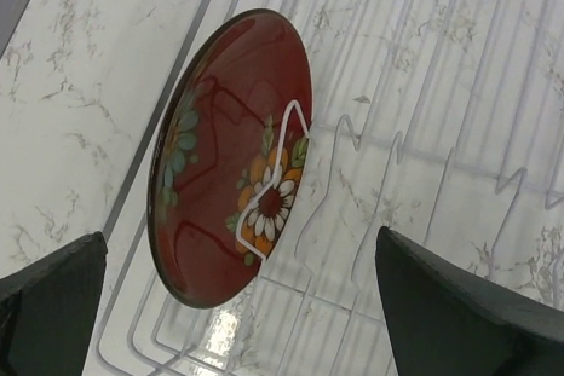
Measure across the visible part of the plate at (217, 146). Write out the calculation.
Physical size: about 14.7 cm
Opposite edges: (191, 306), (266, 9)
Size in pixels = sqrt((266 - 191)^2 + (306 - 9)^2) = 306 px
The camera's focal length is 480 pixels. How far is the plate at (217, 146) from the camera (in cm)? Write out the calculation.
Depth = focal length * physical size / size in pixels = 480 * 14.7 / 306 = 23.1 cm
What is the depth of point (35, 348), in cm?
10.0
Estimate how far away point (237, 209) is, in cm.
26.5
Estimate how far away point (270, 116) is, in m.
0.26
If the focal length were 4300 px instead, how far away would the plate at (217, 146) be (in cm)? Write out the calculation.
Depth = focal length * physical size / size in pixels = 4300 * 14.7 / 306 = 206.6 cm
